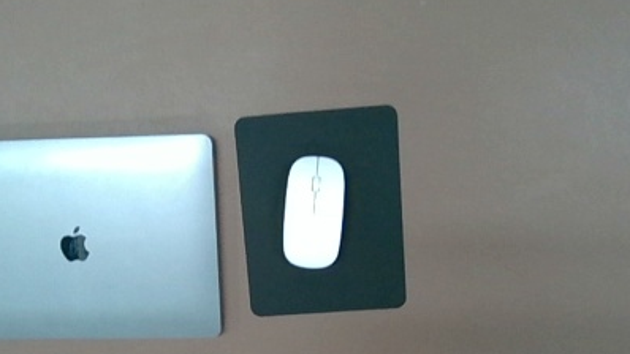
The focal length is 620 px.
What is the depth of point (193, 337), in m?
0.660
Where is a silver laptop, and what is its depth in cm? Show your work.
Location: (75, 236)
Opposite edges: (69, 140), (75, 337)
Apparent span = sqrt((75 - 69)^2 + (337 - 140)^2) = 197 px
Physical span: about 20.9 cm
Distance from the camera = focal length * physical span / apparent span = 620 * 20.9 / 197 = 65.8 cm
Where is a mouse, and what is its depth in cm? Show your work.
Location: (314, 192)
Opposite edges: (310, 269), (317, 155)
Apparent span = sqrt((317 - 310)^2 + (269 - 155)^2) = 114 px
Physical span: about 11.5 cm
Distance from the camera = focal length * physical span / apparent span = 620 * 11.5 / 114 = 62.5 cm
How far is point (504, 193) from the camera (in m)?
0.622
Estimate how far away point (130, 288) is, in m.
0.648
